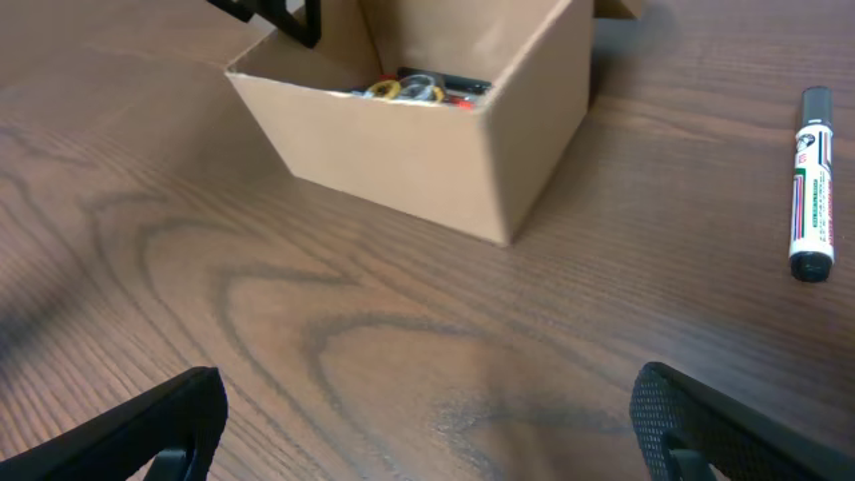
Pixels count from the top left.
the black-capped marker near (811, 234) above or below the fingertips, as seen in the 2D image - above
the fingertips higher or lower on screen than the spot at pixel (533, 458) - higher
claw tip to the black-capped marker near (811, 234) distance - 0.217 m
